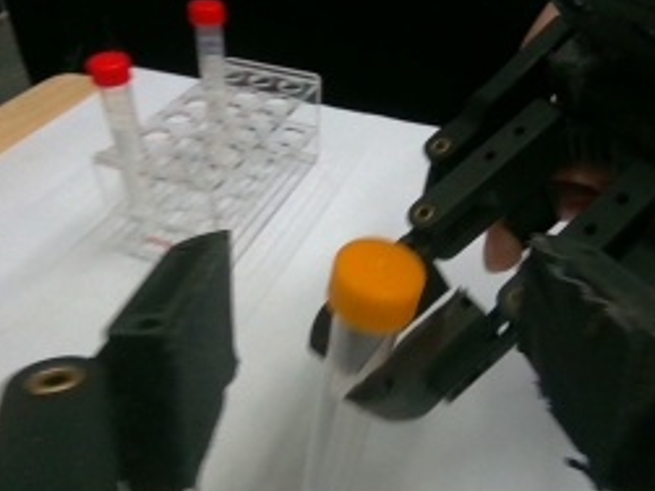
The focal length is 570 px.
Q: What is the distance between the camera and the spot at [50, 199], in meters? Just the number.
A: 0.413
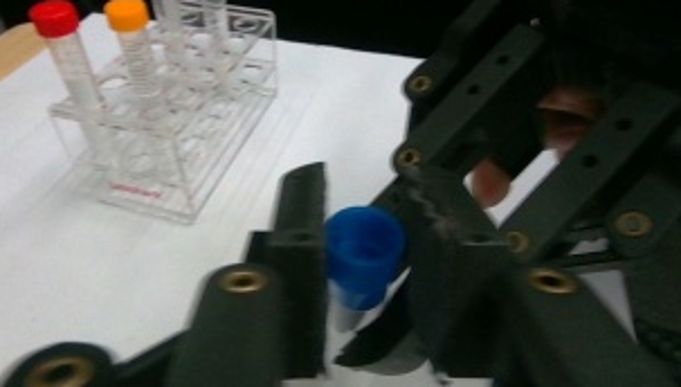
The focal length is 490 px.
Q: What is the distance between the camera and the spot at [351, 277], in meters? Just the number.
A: 0.091
